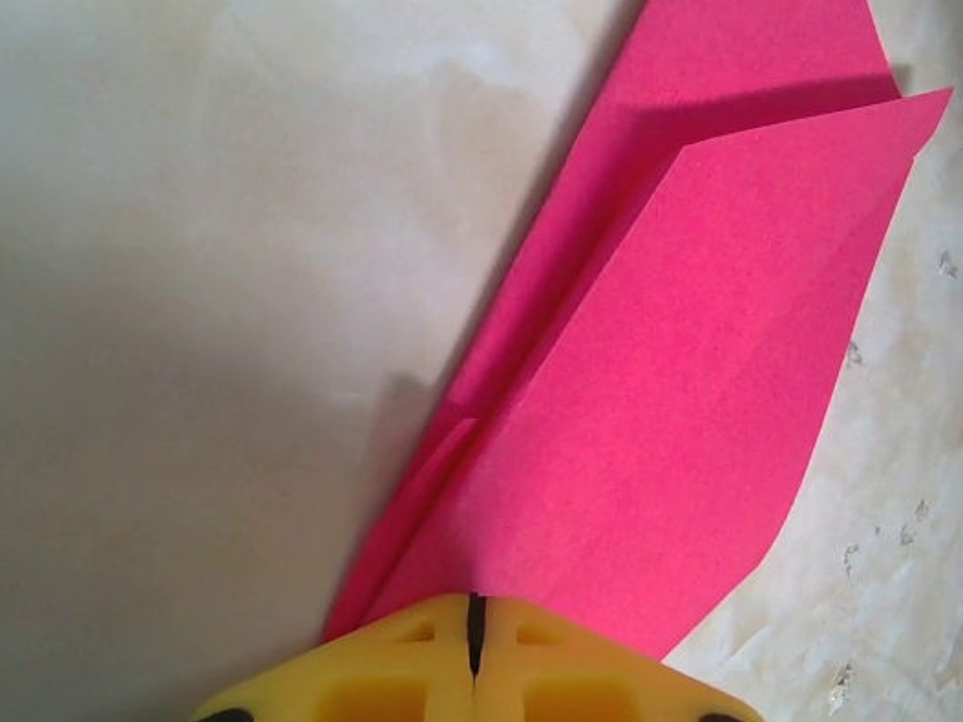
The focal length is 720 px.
How far forward of the tool tip is the paper at (609, 467), along the tool axis? No need to be exact. Don't use digits.
Two centimetres
camera image wise should i go up or down to be aiming at the paper at (609, 467)
Up
What lateral correction lines the TCP up with the paper at (609, 467)? No need to be exact. Don't use digits.
Right by two centimetres
